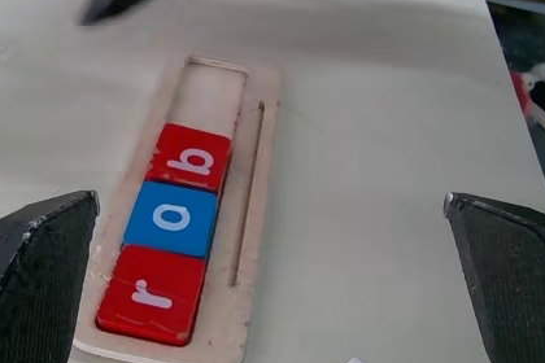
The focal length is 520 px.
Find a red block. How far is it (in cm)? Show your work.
Pixel: (152, 294)
Endpoints: (108, 285), (197, 304)
Size in pixels = sqrt((197 - 108)^2 + (304 - 285)^2) = 91 px
Physical size ≈ 3.1 cm
Depth = focal length * physical size / size in pixels = 520 * 3.1 / 91 = 17.7 cm
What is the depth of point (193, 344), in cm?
17.0
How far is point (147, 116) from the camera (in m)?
0.24
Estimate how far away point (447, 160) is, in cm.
24.7
